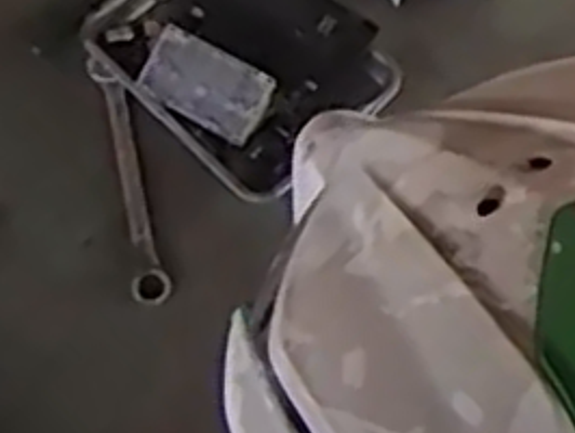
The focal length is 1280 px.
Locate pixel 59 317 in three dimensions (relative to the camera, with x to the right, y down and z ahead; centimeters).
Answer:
(-30.7, 13.6, 176.4)

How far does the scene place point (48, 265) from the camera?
5.816 feet

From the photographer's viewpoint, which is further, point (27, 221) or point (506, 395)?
point (27, 221)

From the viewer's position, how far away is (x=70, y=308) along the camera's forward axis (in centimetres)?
176.3

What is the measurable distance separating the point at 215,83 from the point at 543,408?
1.154 metres

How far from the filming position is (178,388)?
173.1 cm

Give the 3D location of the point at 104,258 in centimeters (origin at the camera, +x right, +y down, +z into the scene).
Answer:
(-24.9, 5.8, 178.3)

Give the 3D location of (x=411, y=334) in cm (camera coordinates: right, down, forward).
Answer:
(7.1, 6.7, 72.3)

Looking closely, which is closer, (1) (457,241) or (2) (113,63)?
(1) (457,241)

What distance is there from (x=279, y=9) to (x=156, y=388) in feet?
1.829

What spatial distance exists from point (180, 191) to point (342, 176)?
0.906 metres

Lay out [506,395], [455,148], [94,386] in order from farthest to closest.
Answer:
[94,386] → [455,148] → [506,395]

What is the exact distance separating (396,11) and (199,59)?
0.314m

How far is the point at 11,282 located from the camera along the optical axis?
5.823ft

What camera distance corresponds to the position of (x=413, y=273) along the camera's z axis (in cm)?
74.3

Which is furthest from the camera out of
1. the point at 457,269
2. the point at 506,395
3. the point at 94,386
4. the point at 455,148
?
the point at 94,386

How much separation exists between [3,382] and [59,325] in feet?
0.350

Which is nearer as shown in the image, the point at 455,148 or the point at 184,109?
the point at 455,148

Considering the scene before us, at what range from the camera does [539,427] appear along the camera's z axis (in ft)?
2.055

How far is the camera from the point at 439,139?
0.817 metres

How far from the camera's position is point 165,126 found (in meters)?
1.784

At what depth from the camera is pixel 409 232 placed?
763 millimetres

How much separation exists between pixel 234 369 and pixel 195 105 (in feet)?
2.781
